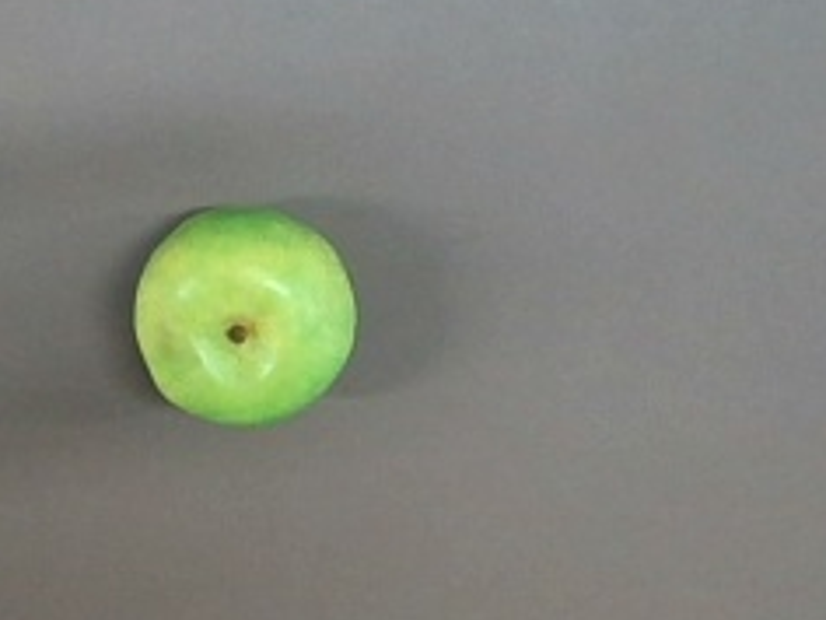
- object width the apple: 0.08 m
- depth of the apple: 0.48 m
